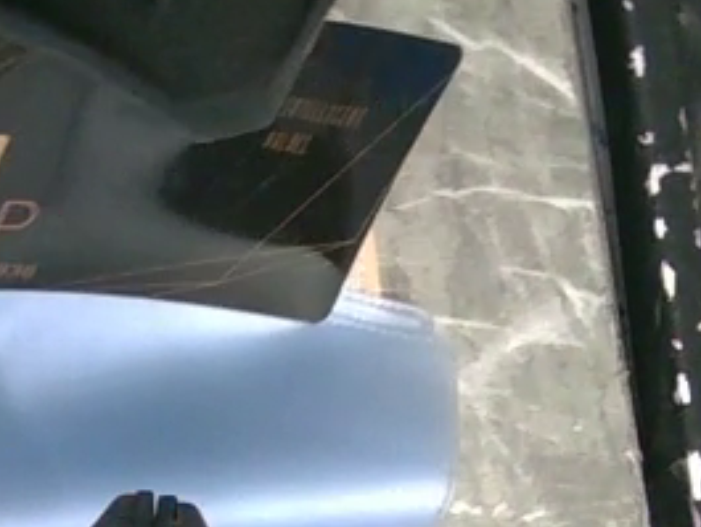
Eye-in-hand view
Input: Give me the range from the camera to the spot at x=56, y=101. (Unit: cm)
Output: 15.0
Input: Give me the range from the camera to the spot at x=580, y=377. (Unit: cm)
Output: 22.9
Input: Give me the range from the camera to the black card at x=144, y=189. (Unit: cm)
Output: 17.1
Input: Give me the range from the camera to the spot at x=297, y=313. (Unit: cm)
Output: 20.0
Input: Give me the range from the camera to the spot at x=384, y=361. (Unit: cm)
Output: 20.6
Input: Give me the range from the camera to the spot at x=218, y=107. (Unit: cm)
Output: 15.2
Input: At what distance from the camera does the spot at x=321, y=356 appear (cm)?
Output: 20.0
